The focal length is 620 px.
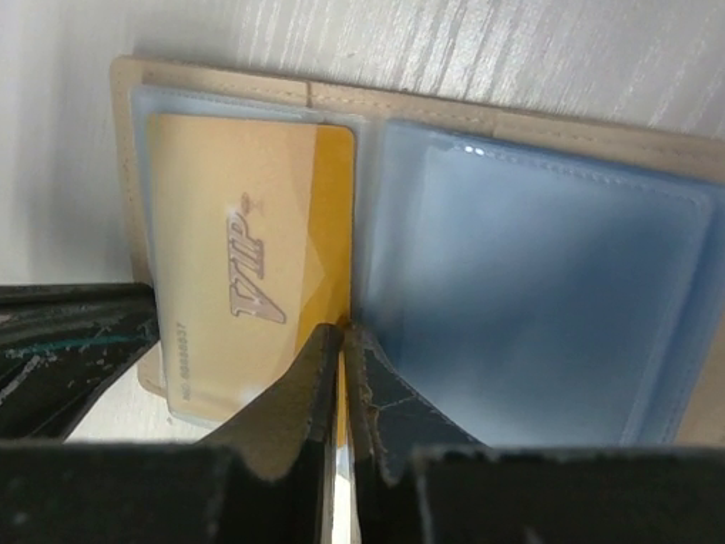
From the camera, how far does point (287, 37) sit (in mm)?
141

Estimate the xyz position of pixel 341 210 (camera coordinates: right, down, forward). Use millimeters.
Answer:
(-5, -14, 143)

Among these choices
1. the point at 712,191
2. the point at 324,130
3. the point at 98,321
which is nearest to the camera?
the point at 712,191

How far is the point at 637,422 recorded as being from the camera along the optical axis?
0.425 ft

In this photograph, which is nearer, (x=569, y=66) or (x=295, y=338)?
(x=569, y=66)

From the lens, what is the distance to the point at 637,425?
0.13m

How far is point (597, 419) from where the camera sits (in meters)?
0.13

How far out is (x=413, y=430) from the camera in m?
0.08

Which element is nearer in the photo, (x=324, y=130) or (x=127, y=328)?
(x=324, y=130)

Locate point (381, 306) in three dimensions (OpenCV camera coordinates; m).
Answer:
(0.004, 0.008, 0.147)

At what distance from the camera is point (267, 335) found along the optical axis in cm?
16.2

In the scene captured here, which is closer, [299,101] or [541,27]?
[541,27]

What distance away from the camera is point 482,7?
0.12 m

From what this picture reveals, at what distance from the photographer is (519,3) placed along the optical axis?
0.12 metres

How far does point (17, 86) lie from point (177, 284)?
0.08m

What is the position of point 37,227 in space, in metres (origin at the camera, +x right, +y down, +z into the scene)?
(-0.109, -0.015, 0.202)

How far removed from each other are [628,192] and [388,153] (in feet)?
0.16

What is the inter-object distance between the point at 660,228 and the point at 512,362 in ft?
0.14

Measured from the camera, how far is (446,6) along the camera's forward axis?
12.4 centimetres

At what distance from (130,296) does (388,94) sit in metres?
0.09

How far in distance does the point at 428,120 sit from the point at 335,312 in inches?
2.03

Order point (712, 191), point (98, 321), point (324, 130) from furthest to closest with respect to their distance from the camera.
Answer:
point (98, 321) > point (324, 130) > point (712, 191)
